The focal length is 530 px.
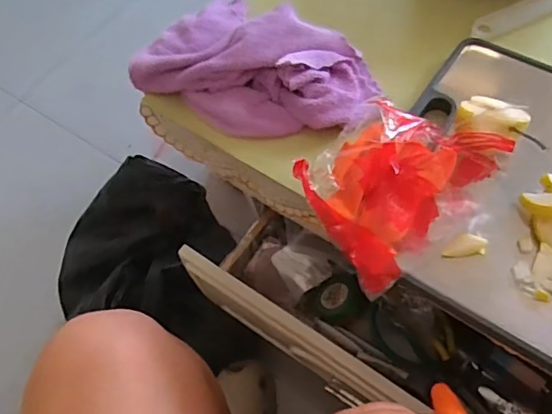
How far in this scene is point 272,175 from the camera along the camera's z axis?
48.8 centimetres

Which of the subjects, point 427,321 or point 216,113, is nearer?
point 216,113

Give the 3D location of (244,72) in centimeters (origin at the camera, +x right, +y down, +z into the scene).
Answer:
(-2.8, -12.3, 49.6)

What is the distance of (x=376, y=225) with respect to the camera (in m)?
0.392

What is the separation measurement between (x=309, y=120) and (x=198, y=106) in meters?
0.113

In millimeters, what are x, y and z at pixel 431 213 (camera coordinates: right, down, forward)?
(117, 5, 389)

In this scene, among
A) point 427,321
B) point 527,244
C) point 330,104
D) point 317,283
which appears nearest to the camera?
point 527,244

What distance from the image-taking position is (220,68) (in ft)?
1.620

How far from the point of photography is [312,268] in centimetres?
69.7

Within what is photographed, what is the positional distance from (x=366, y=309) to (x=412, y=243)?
0.273 meters

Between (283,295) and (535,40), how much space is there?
425 millimetres

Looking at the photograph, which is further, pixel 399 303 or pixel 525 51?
pixel 399 303

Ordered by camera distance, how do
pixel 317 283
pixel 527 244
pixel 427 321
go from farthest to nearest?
1. pixel 317 283
2. pixel 427 321
3. pixel 527 244

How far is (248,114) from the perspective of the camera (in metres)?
0.495

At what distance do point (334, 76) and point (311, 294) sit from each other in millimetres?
328

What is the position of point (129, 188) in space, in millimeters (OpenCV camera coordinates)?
(-225, -26, 827)

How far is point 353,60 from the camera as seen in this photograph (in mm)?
496

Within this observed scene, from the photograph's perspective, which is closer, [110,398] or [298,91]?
[110,398]

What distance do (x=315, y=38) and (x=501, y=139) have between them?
0.651 ft

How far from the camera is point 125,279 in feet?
2.589

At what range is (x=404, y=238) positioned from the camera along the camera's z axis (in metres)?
0.387

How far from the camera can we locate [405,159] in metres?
0.397

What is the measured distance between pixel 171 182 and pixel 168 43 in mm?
258
